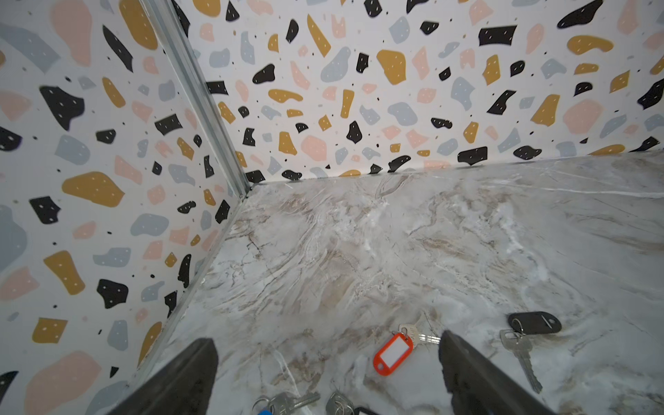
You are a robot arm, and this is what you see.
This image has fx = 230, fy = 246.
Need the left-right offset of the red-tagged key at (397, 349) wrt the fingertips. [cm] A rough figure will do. Measured left/right from the fingertips, the red-tagged key at (397, 349) sits 7 centimeters right.
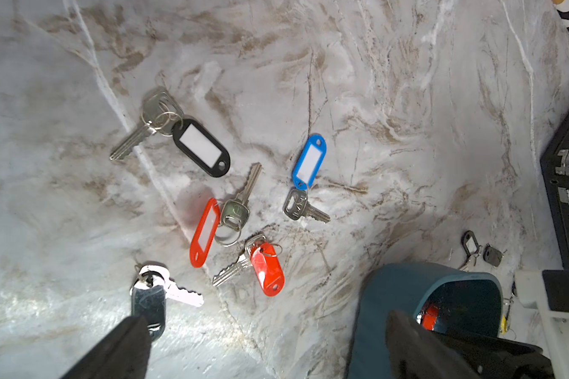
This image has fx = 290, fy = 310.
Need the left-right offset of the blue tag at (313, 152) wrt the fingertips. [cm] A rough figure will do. Measured left/right from the fingertips, the blue tag at (313, 152) sits 4 centimeters right.
